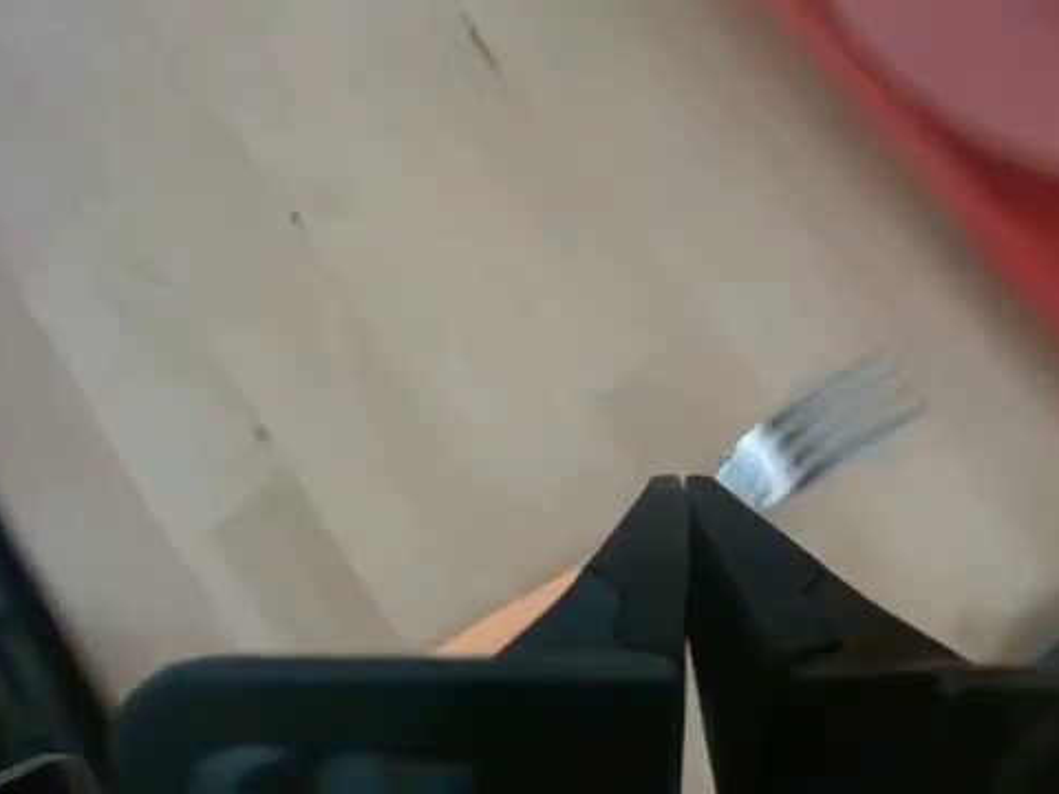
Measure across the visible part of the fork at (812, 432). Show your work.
Physical size ~ 2.4 cm
Edge pixels: (792, 400), (835, 467)
Size in pixels = sqrt((835 - 792)**2 + (467 - 400)**2) = 80 px
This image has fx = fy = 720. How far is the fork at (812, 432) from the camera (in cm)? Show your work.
Depth = focal length * physical size / size in pixels = 720 * 2.4 / 80 = 21.6 cm
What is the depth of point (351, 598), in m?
0.23
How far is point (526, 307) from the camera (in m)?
0.23
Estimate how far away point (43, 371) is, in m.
0.25
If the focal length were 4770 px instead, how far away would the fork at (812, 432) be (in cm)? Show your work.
Depth = focal length * physical size / size in pixels = 4770 * 2.4 / 80 = 143.1 cm
